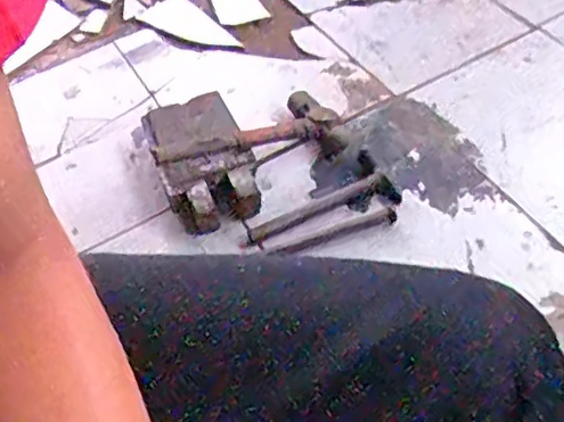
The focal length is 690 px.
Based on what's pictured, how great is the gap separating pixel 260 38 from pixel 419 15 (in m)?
0.264

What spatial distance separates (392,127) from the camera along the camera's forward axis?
975mm

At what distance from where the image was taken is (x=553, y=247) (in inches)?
33.17

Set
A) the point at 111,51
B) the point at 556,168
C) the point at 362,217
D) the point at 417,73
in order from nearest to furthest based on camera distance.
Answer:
1. the point at 362,217
2. the point at 417,73
3. the point at 111,51
4. the point at 556,168

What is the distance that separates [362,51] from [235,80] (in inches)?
8.05

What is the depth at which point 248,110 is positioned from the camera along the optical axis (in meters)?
1.023

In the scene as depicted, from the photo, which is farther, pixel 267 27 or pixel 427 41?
pixel 267 27

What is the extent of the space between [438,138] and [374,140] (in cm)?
9.0

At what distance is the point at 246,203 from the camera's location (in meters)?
0.885

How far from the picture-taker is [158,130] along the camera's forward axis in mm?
934

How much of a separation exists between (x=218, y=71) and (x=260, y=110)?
0.146 metres

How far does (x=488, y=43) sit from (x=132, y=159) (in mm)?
547

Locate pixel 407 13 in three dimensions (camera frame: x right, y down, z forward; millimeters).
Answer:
(201, -318, 1107)

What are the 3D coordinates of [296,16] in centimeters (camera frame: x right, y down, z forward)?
(2.5, -33.4, 118.2)

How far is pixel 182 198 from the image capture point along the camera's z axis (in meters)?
0.882

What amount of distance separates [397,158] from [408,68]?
6.38 inches

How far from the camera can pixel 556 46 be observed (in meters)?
1.095

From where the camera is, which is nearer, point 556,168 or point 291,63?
point 291,63

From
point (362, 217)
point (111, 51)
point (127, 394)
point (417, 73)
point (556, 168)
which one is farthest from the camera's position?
point (556, 168)

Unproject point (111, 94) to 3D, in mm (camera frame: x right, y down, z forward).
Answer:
(-270, -184, 1092)

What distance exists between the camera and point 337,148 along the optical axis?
3.085 feet

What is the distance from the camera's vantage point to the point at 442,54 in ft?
3.349

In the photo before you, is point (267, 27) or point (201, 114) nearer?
point (201, 114)
